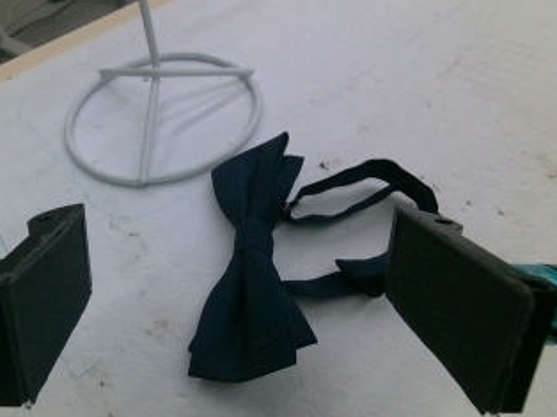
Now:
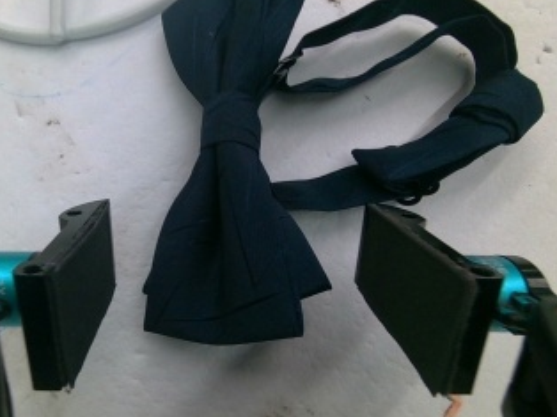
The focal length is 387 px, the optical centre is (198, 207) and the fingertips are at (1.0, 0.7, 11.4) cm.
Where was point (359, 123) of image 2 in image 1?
[342, 245]
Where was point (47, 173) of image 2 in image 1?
[126, 267]
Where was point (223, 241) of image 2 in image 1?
[246, 310]
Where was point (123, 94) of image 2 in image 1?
[182, 220]
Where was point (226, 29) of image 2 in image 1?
[252, 181]
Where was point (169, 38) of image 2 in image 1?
[215, 185]
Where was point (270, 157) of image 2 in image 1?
[281, 263]
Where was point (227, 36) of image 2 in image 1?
[253, 186]
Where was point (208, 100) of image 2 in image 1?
[239, 223]
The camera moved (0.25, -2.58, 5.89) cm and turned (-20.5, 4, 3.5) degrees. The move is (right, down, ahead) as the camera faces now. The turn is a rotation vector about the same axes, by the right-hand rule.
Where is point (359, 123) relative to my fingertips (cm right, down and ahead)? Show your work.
In image 1: (342, 245)
Lens distortion: small
Without the rotation = (342, 245) rotated by (20.5, -4, -3.5) degrees = (314, 97)
Disparity in x = 314 - 359 = -45 px
Pixels from centre = 314 - 198 = 116 px
Depth = (focal length * move right - pixels from centre * move ahead) / disparity = (387 * 0.25 - 116 * 5.89) / (-45) = (96.75 - 683.24) / (-45) = -586.49 / (-45) = 13.0 cm
Right of the camera = (x - centre x) * depth / focal length = (359 - 198) * 13.0 / 387 = 5.4 cm
Down from the camera = (y - centre y) * depth / focal length = (123 - 207) * 13.0 / 387 = -2.8 cm
Offset = (right, down, depth) - fingertips = (5.4, -2.8, 13.0) - (1.0, 0.7, 11.4) = (4.4, -3.5, 1.6) cm
Between the fingers? no
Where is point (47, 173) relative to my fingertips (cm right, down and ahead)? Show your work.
In image 1: (126, 267)
Lens distortion: small
Without the rotation = (126, 267) rotated by (20.5, -4, -3.5) degrees = (96, 132)
Disparity in x = 96 - 47 = 49 px
Pixels from centre = 96 - 198 = -102 px
Depth = (focal length * move right - pixels from centre * move ahead) / disparity = (387 * 0.25 - (-102) * 5.89) / 49 = (96.75 - (-600.78)) / 49 = 697.53 / 49 = 14.2 cm
Right of the camera = (x - centre x) * depth / focal length = (47 - 198) * 14.2 / 387 = -5.5 cm
Down from the camera = (y - centre y) * depth / focal length = (173 - 207) * 14.2 / 387 = -1.2 cm
Offset = (right, down, depth) - fingertips = (-5.5, -1.2, 14.2) - (1.0, 0.7, 11.4) = (-6.5, -1.9, 2.8) cm
Between the fingers? no
